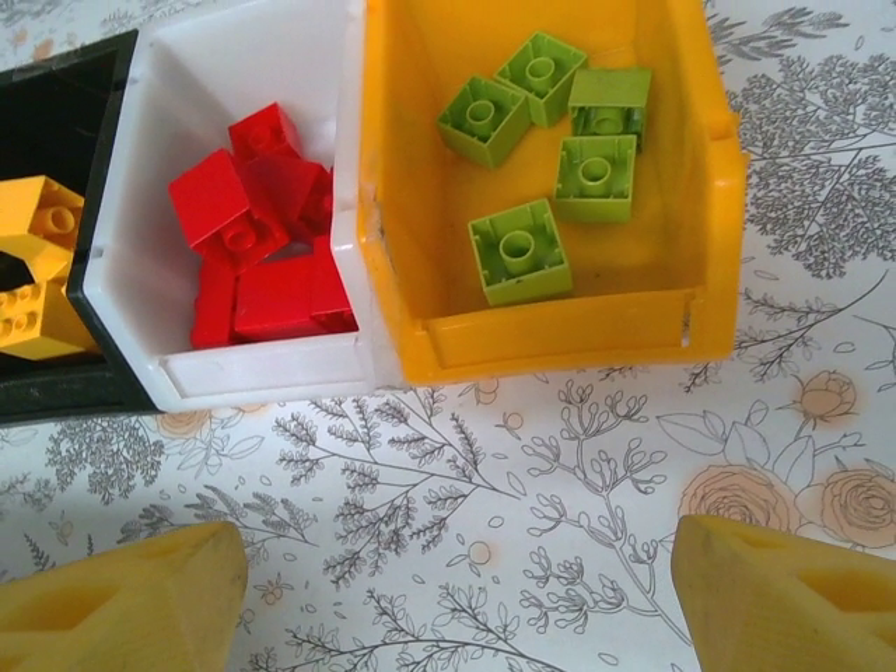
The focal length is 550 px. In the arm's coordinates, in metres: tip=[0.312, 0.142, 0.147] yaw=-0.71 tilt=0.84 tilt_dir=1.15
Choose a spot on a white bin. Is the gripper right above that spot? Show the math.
White bin: at (210, 70)
Spot straight below the gripper: (559, 541)
Gap right in the image ≈ -0.149 m
Gap up in the image ≈ 0.225 m
Image right, in the arm's axes = (cos(yaw), sin(yaw)) = (cos(-0.71), sin(-0.71)) = (0.758, -0.652)
Image up, in the arm's axes = (-sin(yaw), cos(yaw)) = (0.652, 0.758)
Move = gap right × image right + gap up × image up = -0.149 × (0.758, -0.652) + 0.225 × (0.652, 0.758) = (0.034, 0.268) m
New position = tip + move = (0.312, 0.142) + (0.034, 0.268) = (0.346, 0.410) m
Length of the move = √(0.034² + 0.268²) = 0.270 m
Lined up (within 0.02 m)? 0.270 ≥ 0.02, so no
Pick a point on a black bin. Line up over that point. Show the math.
Black bin: at (56, 126)
Spot straight below the gripper: (559, 541)
Gap right in the image ≈ -0.264 m
Gap up in the image ≈ 0.228 m
Image right, in the arm's axes = (cos(yaw), sin(yaw)) = (cos(-0.71), sin(-0.71)) = (0.758, -0.652)
Image up, in the arm's axes = (-sin(yaw), cos(yaw)) = (0.652, 0.758)
Move = gap right × image right + gap up × image up = -0.264 × (0.758, -0.652) + 0.228 × (0.652, 0.758) = (-0.051, 0.345) m
New position = tip + move = (0.312, 0.142) + (-0.051, 0.345) = (0.261, 0.487) m
Length of the move = √((-0.051)² + 0.345²) = 0.349 m
Lined up before moving (within 0.02 m)? 0.349 ≥ 0.02, so no
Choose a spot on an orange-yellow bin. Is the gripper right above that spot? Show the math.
Orange-yellow bin: at (560, 336)
Spot straight below the gripper: (559, 541)
Gap right in the image ≈ 0.011 m
Gap up in the image ≈ 0.069 m
Image right, in the arm's axes = (cos(yaw), sin(yaw)) = (cos(-0.71), sin(-0.71)) = (0.758, -0.652)
Image up, in the arm's axes = (-sin(yaw), cos(yaw)) = (0.652, 0.758)
Move = gap right × image right + gap up × image up = 0.011 × (0.758, -0.652) + 0.069 × (0.652, 0.758) = (0.053, 0.045) m
New position = tip + move = (0.312, 0.142) + (0.053, 0.045) = (0.365, 0.187) m
Length of the move = √(0.053² + 0.045²) = 0.070 m
Lined up (within 0.02 m)? 0.070 ≥ 0.02, so no
